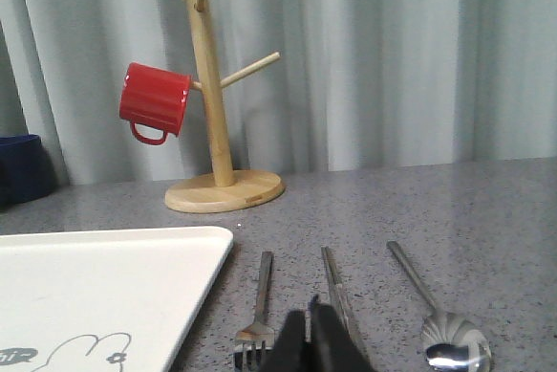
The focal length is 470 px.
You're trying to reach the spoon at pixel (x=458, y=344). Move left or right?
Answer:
Right
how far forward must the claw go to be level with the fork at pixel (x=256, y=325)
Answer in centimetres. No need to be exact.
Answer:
15 cm
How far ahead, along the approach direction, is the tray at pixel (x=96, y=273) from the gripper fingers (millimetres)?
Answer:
262 mm
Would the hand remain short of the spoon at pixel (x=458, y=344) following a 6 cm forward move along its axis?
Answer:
Yes
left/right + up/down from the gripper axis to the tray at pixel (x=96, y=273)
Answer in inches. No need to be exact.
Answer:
7 in to the left, 5 in down
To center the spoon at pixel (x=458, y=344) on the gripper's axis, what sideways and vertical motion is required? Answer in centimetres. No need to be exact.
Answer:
9 cm to the right, 10 cm down
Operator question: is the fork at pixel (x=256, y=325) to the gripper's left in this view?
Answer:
Yes
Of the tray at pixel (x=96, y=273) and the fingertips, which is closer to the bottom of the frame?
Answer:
The fingertips
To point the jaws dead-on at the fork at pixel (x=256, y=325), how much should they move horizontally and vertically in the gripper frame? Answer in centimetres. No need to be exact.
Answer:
3 cm to the left, 10 cm down
